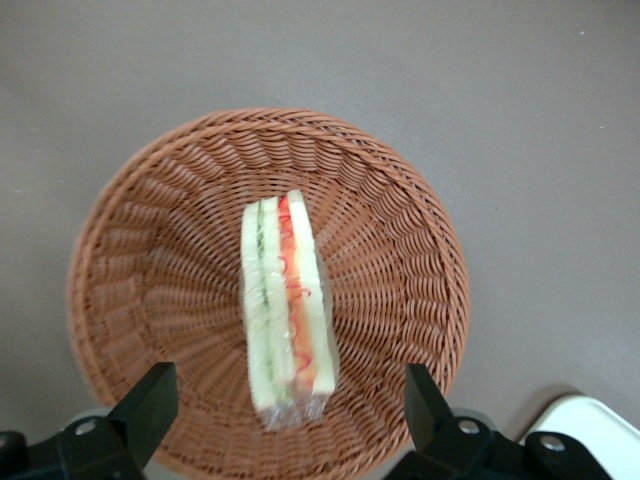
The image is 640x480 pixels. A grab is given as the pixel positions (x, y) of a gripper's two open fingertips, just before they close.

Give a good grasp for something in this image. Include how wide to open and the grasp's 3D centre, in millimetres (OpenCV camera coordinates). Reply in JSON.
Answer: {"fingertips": [[227, 311], [339, 285]], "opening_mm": 75, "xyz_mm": [-25, 34, 252]}

